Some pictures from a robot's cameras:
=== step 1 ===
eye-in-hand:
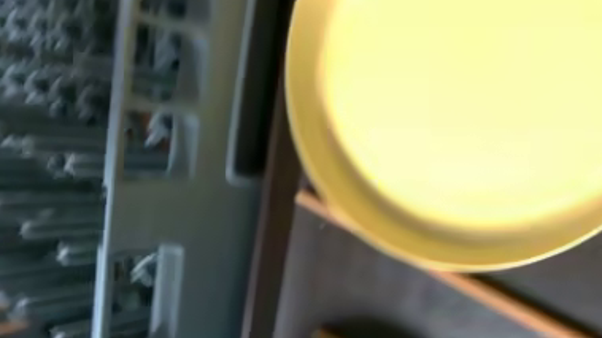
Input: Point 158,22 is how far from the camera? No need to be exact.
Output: Approx. 247 mm
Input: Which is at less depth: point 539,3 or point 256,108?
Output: Point 539,3
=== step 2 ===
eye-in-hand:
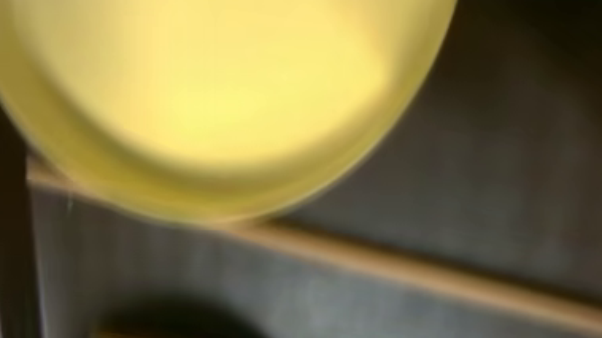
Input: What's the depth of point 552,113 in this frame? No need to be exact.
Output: Approx. 164 mm
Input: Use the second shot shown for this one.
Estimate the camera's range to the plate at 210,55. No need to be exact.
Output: Approx. 197 mm
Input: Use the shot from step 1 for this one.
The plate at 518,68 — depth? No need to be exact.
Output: Approx. 213 mm
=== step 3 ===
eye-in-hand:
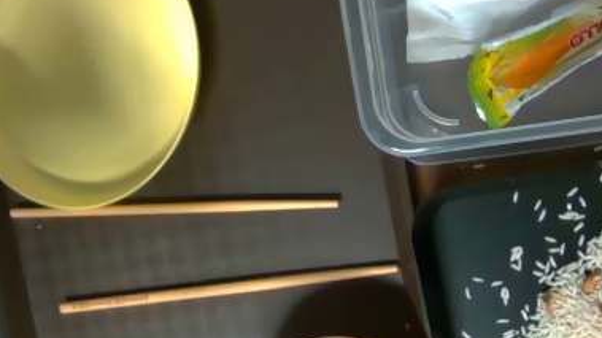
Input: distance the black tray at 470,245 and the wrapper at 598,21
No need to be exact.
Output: Approx. 131 mm
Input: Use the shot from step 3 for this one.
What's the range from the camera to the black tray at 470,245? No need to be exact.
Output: Approx. 291 mm
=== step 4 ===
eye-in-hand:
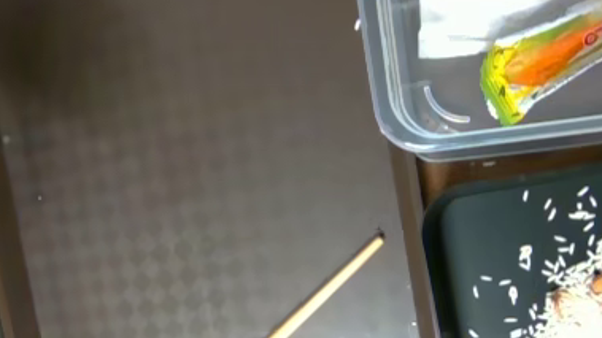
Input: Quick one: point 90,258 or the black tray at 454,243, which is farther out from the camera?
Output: Point 90,258
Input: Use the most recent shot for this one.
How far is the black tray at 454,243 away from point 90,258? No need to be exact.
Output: Approx. 242 mm
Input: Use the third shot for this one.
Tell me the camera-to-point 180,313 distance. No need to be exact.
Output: Approx. 343 mm
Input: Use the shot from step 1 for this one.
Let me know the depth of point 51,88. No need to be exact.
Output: Approx. 474 mm
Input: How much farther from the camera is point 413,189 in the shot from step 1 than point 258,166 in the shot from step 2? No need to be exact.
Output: 49 mm
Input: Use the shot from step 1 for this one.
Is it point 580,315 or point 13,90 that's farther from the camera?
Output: Point 13,90
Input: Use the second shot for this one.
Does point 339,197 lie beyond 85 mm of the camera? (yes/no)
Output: Yes
